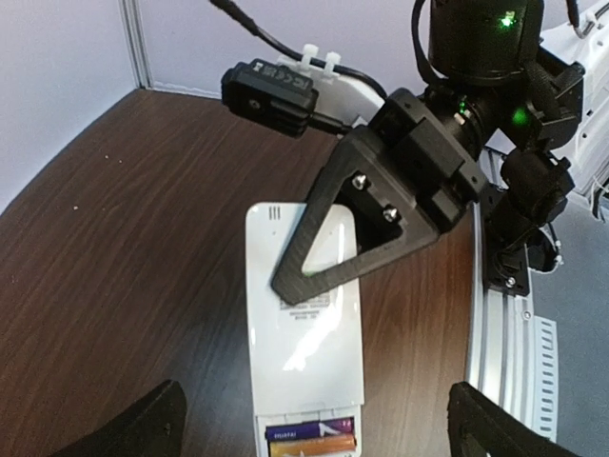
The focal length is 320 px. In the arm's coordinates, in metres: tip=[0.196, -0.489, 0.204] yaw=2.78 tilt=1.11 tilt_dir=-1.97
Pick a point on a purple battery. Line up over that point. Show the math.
Purple battery: at (309, 430)
Going straight down, the gripper lands at: (307, 422)
Gap right in the picture ≈ 0.002 m
Gap up in the picture ≈ -0.005 m
Picture right, in the arm's axes = (cos(yaw), sin(yaw)) = (cos(2.78), sin(2.78)) = (-0.935, 0.354)
Picture up, in the arm's axes = (-sin(yaw), cos(yaw)) = (-0.354, -0.935)
Move = gap right * picture right + gap up * picture up = 0.002 * (-0.935, 0.354) + (-0.005) * (-0.354, -0.935) = (0.000, 0.005) m
Target = tip + move = (0.196, -0.489) + (0.000, 0.005) = (0.196, -0.484) m
Length of the move = sqrt(0.000^2 + 0.005^2) = 0.005 m
Already lined up (within 0.02 m)? 0.005 < 0.02, so yes
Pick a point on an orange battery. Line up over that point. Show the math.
Orange battery: at (318, 447)
Going straight down, the gripper lands at: (307, 422)
Gap right in the picture ≈ 0.007 m
Gap up in the picture ≈ -0.012 m
Picture right, in the arm's axes = (cos(yaw), sin(yaw)) = (cos(2.78), sin(2.78)) = (-0.935, 0.354)
Picture up, in the arm's axes = (-sin(yaw), cos(yaw)) = (-0.354, -0.935)
Move = gap right * picture right + gap up * picture up = 0.007 * (-0.935, 0.354) + (-0.012) * (-0.354, -0.935) = (-0.002, 0.014) m
Target = tip + move = (0.196, -0.489) + (-0.002, 0.014) = (0.194, -0.475) m
Length of the move = sqrt((-0.002)^2 + 0.014^2) = 0.014 m
Already lined up (within 0.02 m)? 0.014 < 0.02, so yes
